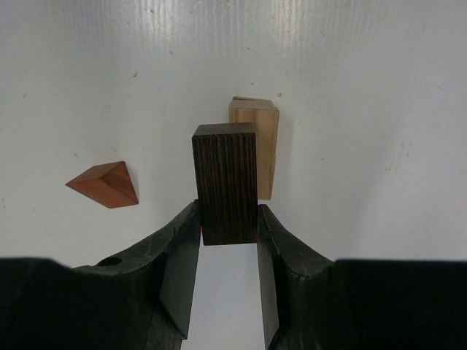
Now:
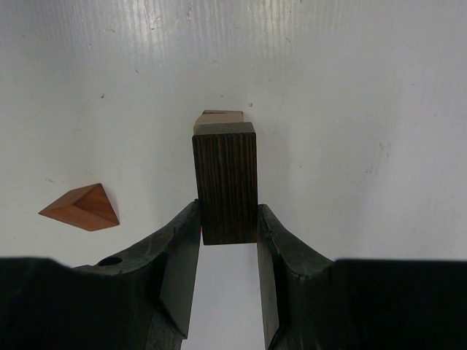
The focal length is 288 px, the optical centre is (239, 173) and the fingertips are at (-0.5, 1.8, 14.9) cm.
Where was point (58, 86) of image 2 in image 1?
[93, 61]
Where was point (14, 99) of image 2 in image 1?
[49, 71]
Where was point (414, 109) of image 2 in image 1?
[438, 111]
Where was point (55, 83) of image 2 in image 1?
[90, 58]
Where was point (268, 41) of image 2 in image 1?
[302, 33]
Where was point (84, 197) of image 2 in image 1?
[110, 173]
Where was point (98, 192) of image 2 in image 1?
[121, 169]
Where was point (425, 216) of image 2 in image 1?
[436, 218]
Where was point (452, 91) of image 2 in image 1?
out of view
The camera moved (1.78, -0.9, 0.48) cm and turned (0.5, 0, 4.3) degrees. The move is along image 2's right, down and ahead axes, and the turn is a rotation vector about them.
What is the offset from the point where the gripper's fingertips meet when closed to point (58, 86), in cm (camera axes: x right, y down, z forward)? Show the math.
Same point in image 1: (93, 61)
Lens distortion: small
Corrected for the turn = (93, 61) rotated by (-0.5, 0, -4.3) degrees = (86, 75)
Parallax in x = 86 - 58 = 28 px
Pixels from centre = 86 - 239 = -153 px
Depth = (focal length * move right - pixels from centre * move ahead) / parallax = (288 * 1.78 - (-153) * 0.48) / 28 = (512.64 - (-73.44)) / 28 = 586.08 / 28 = 20.9 cm
Right of the camera ≈ -13.3 cm
Down from the camera ≈ -6.4 cm
Offset = (right, down, depth) - fingertips = (-13.3, -6.4, 20.9) - (-0.5, 1.8, 14.9) = (-12.8, -8.2, 6.0) cm
If I closed now, would that point be between the fingertips? no
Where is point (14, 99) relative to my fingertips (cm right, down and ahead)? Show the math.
Same point in image 1: (49, 71)
Lens distortion: small
Corrected for the turn = (49, 71) rotated by (-0.5, 0, -4.3) degrees = (43, 88)
Parallax in x = 43 - 14 = 29 px
Pixels from centre = 43 - 239 = -196 px
Depth = (focal length * move right - pixels from centre * move ahead) / parallax = (288 * 1.78 - (-196) * 0.48) / 29 = (512.64 - (-94.08)) / 29 = 606.72 / 29 = 20.9 cm
Right of the camera ≈ -16.5 cm
Down from the camera ≈ -5.5 cm
Offset = (right, down, depth) - fingertips = (-16.5, -5.5, 20.9) - (-0.5, 1.8, 14.9) = (-16.0, -7.3, 6.0) cm
If I closed now, would that point be between the fingertips? no
